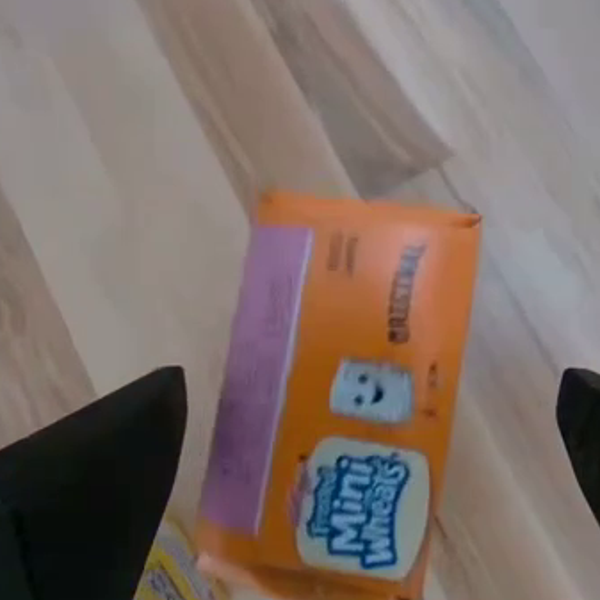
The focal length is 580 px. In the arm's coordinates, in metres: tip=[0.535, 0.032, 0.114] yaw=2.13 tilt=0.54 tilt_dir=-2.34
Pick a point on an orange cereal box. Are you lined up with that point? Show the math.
Orange cereal box: at (342, 390)
Spot straight below the gripper: (373, 393)
Gap right in the picture ~ -0.004 m
Gap up in the picture ~ 0.000 m
Picture right, in the arm's axes = (cos(yaw), sin(yaw)) = (cos(2.13), sin(2.13)) = (-0.531, 0.848)
Picture up, in the arm's axes = (-sin(yaw), cos(yaw)) = (-0.848, -0.531)
Move = gap right * picture right + gap up * picture up = -0.004 * (-0.531, 0.848) + 0.000 * (-0.848, -0.531) = (0.002, -0.003) m
Goal = tip + move = (0.535, 0.032) + (0.002, -0.003) = (0.537, 0.029) m
Distance to move = sqrt(0.002**2 + (-0.003)**2) = 0.004 m
Lined up (within 0.02 m)? 0.004 < 0.02, so yes
